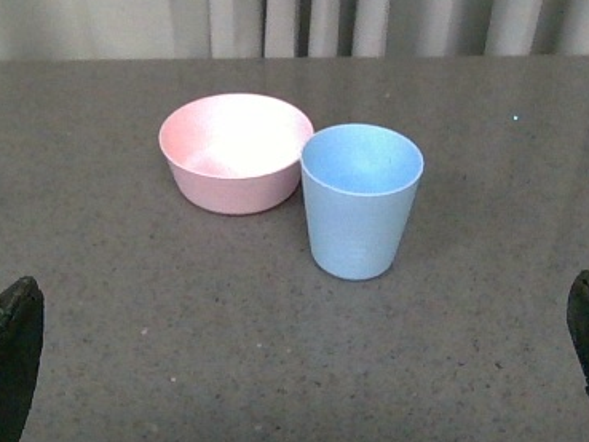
What's the z-distance of the pink bowl at (230, 146) from the camera? Say it as you would aloud.
fifty-five centimetres
Left of the end effector or right of it, where's the pink bowl at (230, 146)?
left
